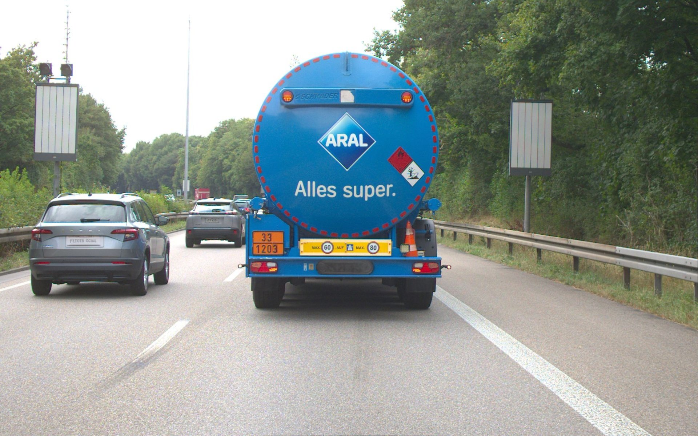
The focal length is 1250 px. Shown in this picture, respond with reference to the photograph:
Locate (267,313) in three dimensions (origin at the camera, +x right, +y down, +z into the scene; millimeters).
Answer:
(-1049, 1312, 16431)

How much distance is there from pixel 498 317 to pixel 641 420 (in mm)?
7668

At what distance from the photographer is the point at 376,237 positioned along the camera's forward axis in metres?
15.1

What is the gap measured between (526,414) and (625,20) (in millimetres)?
15395

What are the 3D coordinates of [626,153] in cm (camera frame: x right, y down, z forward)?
(804, -173, 3574)

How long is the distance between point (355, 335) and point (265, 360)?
2876 millimetres

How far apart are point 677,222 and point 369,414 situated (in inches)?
871

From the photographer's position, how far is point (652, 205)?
32732 millimetres

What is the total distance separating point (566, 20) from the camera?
86.5ft

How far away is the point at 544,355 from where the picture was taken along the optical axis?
476 inches

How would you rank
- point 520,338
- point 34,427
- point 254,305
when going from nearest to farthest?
point 34,427
point 520,338
point 254,305

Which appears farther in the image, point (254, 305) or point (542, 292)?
point (542, 292)

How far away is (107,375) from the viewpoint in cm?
1044

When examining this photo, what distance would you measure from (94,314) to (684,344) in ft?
24.4

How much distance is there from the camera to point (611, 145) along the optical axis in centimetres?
3787

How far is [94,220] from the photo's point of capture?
17885mm

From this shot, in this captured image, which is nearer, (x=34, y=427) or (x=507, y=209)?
(x=34, y=427)

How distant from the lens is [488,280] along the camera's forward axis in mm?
23932

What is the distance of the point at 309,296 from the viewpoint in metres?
19.6

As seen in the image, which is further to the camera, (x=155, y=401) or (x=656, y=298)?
(x=656, y=298)

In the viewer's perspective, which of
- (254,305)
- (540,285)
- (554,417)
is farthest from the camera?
(540,285)

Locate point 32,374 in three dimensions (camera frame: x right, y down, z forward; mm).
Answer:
(-2637, 1338, 10458)

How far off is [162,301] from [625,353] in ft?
26.9
